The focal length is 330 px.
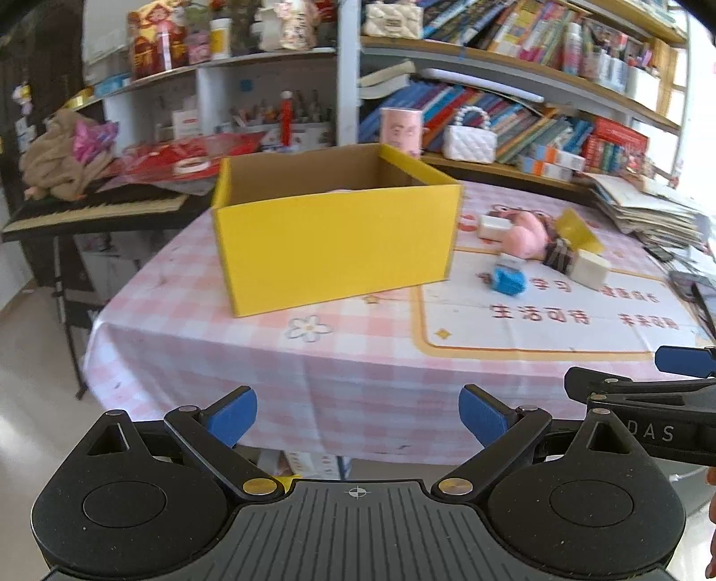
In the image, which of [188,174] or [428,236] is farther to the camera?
[188,174]

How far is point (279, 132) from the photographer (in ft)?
2.773

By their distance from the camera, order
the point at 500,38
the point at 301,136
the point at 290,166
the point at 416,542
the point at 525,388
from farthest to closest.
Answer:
the point at 301,136 > the point at 500,38 > the point at 290,166 > the point at 525,388 > the point at 416,542

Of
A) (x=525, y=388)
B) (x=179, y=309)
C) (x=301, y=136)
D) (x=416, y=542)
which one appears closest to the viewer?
(x=416, y=542)

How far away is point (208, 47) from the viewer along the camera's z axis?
0.621m

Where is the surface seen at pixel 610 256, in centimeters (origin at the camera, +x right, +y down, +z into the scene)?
(45.3, -9.4, 47.5)

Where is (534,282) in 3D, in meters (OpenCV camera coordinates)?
(0.227, -0.034, 0.390)

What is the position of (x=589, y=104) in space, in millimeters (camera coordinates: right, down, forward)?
(704, -626, 698)

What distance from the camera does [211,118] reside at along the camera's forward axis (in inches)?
30.35

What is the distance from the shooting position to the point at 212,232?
468 millimetres

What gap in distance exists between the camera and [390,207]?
29.8 centimetres

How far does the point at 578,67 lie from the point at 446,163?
466 millimetres

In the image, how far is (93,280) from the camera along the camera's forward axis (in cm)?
113.0

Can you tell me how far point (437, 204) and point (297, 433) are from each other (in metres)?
0.292

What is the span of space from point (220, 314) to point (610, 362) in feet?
1.365

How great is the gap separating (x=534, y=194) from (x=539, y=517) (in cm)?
82.7

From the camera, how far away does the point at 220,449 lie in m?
0.072

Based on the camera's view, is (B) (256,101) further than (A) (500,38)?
Yes

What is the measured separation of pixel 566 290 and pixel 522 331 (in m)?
0.133

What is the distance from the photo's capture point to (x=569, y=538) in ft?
0.128

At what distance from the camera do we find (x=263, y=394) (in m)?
0.324

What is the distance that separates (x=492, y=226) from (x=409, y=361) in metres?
0.290
